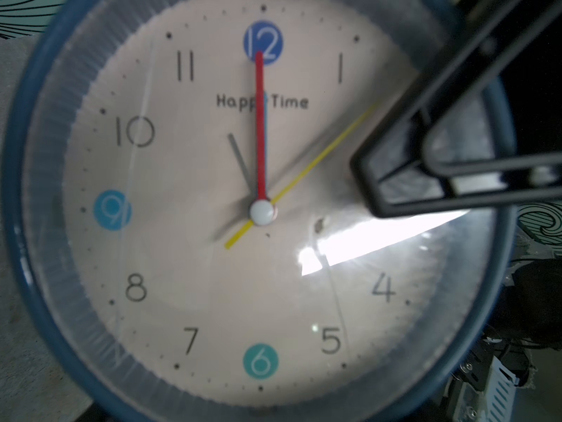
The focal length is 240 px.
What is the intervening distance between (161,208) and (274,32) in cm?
6.2

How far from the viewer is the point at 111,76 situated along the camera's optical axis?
2.68 inches

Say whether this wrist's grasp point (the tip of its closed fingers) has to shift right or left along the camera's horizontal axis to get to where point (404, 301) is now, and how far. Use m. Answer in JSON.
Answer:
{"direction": "right", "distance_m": 0.045}

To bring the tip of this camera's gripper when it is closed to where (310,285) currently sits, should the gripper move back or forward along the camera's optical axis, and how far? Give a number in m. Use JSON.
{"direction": "back", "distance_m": 0.020}

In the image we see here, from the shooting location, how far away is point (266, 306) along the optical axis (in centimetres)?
7.3

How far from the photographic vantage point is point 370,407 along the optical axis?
2.64 inches

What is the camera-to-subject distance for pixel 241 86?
0.241 feet

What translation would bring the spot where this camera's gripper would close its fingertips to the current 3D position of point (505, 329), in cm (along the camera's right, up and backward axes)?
(31.5, -10.1, -25.8)

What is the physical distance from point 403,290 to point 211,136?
73mm

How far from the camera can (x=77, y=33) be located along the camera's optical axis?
0.064 m

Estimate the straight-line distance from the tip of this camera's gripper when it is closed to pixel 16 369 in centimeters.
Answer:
25.8

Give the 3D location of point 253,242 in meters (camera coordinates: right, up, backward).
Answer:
(-0.009, -0.009, -0.074)

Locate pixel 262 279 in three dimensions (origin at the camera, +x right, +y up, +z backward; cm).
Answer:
(-0.6, -2.0, -7.4)

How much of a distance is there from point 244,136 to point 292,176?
19mm

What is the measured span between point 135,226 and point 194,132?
0.034 m

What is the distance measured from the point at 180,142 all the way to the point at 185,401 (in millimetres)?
71

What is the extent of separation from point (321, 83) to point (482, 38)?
41 millimetres

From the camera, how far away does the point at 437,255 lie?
0.243 ft

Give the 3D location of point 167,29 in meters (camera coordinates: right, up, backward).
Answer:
(-0.035, 0.052, -0.070)

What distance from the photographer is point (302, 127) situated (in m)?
0.075

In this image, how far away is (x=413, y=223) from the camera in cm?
7.5

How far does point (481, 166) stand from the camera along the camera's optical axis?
7.2 centimetres
